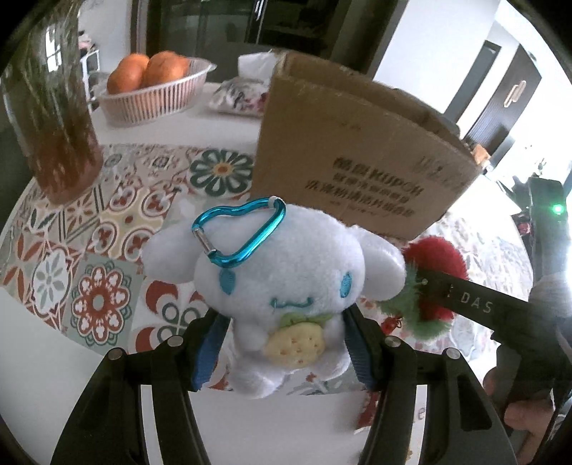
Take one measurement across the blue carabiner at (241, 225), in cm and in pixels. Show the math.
Real size: about 3.9 cm
Endpoints: (204, 249), (282, 200)
Size in the image = sqrt((282 - 204)^2 + (249 - 200)^2) = 92 px
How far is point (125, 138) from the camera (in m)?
0.277
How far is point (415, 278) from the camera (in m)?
0.140
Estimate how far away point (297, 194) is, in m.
0.224
